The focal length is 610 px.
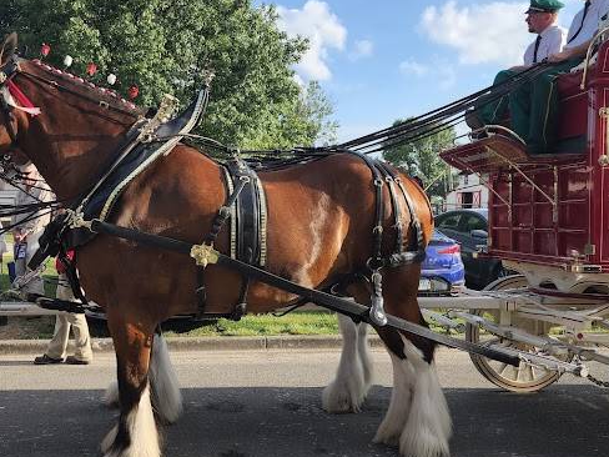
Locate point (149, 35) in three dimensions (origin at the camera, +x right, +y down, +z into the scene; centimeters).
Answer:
(-318, -394, 1244)

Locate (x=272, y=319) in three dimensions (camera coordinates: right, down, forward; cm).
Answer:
(-44, 124, 841)

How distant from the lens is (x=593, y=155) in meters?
3.70

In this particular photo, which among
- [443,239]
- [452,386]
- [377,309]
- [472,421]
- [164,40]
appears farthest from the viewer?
[164,40]

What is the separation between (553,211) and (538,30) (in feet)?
5.66

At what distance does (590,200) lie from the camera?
3.73m

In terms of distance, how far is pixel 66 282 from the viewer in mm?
4297

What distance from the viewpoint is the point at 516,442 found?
4078 millimetres

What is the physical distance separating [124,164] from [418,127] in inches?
80.7

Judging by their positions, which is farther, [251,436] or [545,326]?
[545,326]

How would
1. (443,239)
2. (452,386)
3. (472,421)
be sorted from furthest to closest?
(443,239), (452,386), (472,421)

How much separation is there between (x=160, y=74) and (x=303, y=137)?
8.10 metres

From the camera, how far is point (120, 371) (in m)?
3.36

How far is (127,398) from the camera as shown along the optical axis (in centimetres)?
335

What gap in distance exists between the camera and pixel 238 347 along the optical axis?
708 cm

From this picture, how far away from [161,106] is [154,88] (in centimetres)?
929

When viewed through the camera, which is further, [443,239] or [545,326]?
[443,239]

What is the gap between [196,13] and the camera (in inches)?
535

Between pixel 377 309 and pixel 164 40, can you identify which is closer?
pixel 377 309

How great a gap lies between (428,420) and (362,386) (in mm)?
985

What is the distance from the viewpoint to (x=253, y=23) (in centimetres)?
1467

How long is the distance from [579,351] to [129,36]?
1100 cm

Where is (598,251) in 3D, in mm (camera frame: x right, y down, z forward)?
(1774, 139, 3727)
